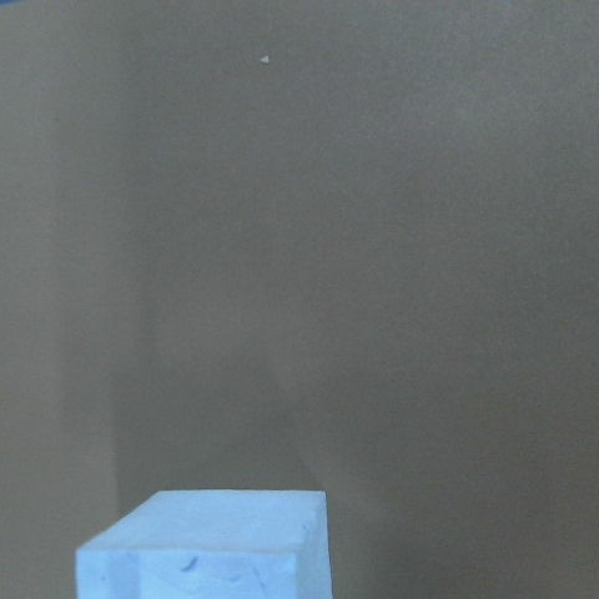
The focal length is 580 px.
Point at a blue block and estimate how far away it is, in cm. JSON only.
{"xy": [190, 543], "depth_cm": 15.3}
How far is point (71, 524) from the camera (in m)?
0.222
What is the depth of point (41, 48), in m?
0.232
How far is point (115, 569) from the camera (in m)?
0.152
